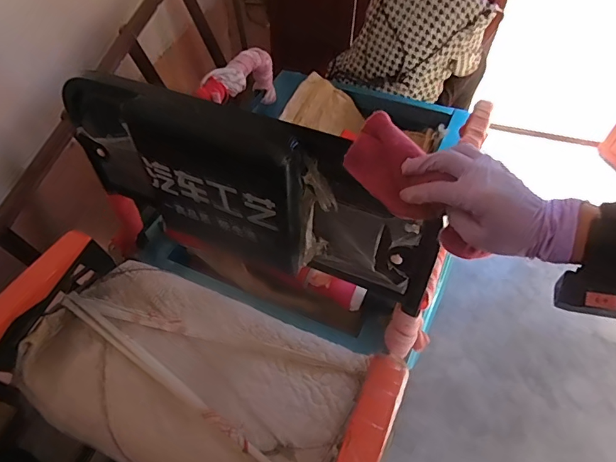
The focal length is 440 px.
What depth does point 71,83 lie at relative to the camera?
2.120 feet

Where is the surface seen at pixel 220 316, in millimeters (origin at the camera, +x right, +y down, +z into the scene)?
(-163, 158, 816)

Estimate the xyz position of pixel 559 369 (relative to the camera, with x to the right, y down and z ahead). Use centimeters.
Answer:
(81.0, 44.7, 146.5)

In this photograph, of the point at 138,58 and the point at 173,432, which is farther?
the point at 138,58

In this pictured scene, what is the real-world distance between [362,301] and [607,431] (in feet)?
3.476

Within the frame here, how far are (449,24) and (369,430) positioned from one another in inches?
48.97

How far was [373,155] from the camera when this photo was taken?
0.483m

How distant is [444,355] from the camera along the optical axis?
144.5cm

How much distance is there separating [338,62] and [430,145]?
1.863 feet

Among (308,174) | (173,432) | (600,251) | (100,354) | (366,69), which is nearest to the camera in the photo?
(600,251)

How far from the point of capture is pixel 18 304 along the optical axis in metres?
0.735

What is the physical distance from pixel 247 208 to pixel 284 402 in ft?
1.138

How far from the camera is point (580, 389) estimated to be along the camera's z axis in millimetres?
1444

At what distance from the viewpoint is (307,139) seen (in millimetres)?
539

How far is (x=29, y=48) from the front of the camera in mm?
1269

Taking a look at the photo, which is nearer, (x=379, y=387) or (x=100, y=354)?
(x=379, y=387)

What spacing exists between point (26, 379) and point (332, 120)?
996 mm

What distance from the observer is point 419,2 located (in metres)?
1.366

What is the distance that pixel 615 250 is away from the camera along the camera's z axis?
0.402 metres

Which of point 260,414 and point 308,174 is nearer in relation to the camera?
point 308,174

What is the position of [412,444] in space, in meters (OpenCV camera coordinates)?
(0.289, 0.595, 1.249)

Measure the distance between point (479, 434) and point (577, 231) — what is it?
110.5 centimetres

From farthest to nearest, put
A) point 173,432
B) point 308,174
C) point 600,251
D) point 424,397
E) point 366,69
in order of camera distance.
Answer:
1. point 366,69
2. point 424,397
3. point 173,432
4. point 308,174
5. point 600,251
